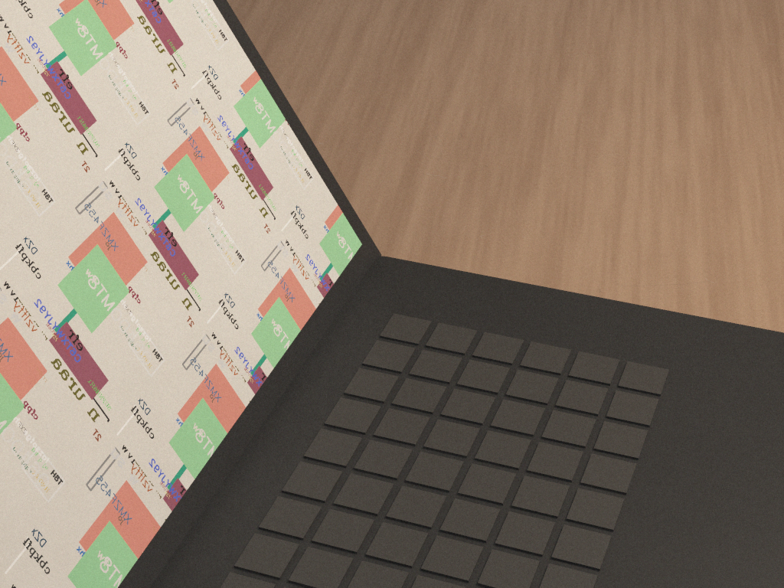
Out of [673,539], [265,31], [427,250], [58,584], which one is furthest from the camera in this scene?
[265,31]

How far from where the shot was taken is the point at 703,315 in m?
0.604

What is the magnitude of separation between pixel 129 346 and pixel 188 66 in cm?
12.2

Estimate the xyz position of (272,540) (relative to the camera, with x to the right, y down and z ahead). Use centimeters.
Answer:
(-3.9, 8.1, 47.9)

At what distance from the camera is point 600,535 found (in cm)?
48.0

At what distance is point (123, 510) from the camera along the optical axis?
1.519ft

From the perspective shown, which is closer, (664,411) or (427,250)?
(664,411)

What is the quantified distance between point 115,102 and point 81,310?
0.083 m

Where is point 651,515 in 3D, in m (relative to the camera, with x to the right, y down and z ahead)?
(0.087, 0.074, 0.489)

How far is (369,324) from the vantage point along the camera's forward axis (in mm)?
581

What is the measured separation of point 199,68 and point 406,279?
12.3 cm

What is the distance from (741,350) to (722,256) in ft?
0.282

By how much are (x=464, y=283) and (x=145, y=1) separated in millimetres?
172

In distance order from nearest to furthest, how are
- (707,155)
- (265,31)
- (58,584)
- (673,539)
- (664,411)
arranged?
(58,584)
(673,539)
(664,411)
(707,155)
(265,31)

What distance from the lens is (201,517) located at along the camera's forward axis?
49.0 centimetres

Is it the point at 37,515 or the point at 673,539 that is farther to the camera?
the point at 673,539

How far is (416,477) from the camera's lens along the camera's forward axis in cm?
50.4

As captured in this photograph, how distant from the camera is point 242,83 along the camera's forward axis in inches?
22.65

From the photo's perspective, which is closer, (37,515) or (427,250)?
(37,515)

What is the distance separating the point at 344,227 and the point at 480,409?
113mm

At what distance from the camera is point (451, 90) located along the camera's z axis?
2.546ft

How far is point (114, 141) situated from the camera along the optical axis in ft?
1.659

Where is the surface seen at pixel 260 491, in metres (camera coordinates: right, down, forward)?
(-0.045, 0.068, 0.501)
